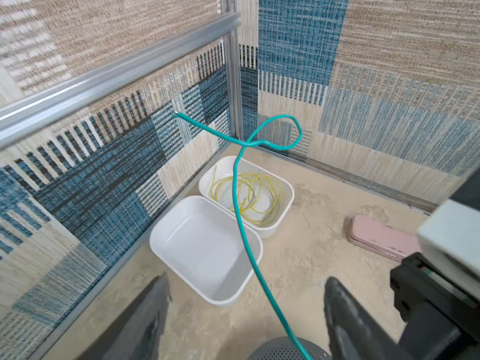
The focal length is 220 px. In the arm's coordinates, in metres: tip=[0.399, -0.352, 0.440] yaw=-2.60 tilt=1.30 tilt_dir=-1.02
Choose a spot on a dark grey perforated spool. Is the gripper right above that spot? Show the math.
Dark grey perforated spool: at (277, 354)
Where the gripper would land: below the picture
Gap right in the picture ≈ 0.035 m
Gap up in the picture ≈ 0.034 m
Picture right, in the arm's axes = (cos(yaw), sin(yaw)) = (cos(-2.60), sin(-2.60)) = (-0.857, -0.516)
Picture up, in the arm's axes = (-sin(yaw), cos(yaw)) = (0.516, -0.857)
Move = gap right · picture right + gap up · picture up = 0.035 · (-0.857, -0.516) + 0.034 · (0.516, -0.857) = (-0.012, -0.047) m
Goal = tip + move = (0.399, -0.352) + (-0.012, -0.047) = (0.387, -0.399) m
Distance to move = √((-0.012)² + (-0.047)²) = 0.049 m
Lined up (within 0.02 m)? 0.049 ≥ 0.02, so no
